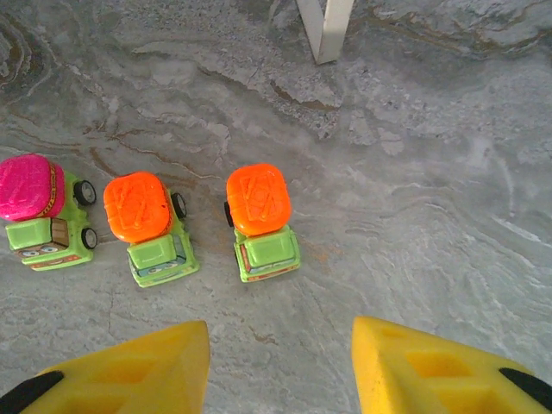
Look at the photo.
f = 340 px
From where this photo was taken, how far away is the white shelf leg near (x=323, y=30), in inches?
6.0
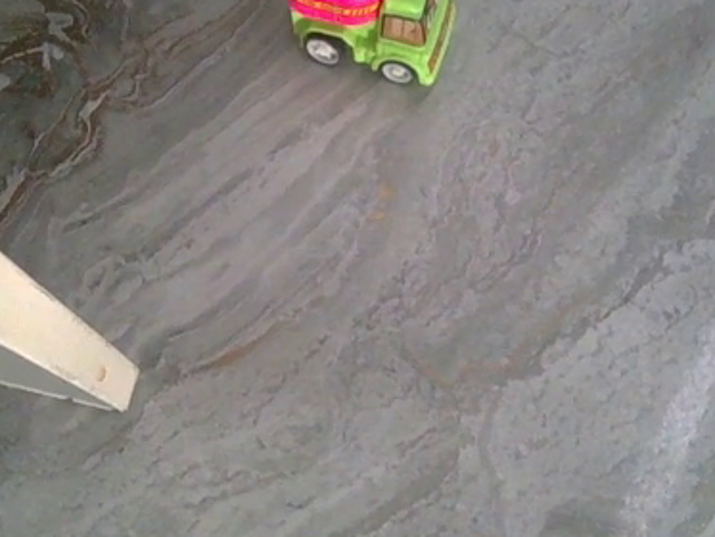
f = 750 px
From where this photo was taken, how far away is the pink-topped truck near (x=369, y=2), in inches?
8.2
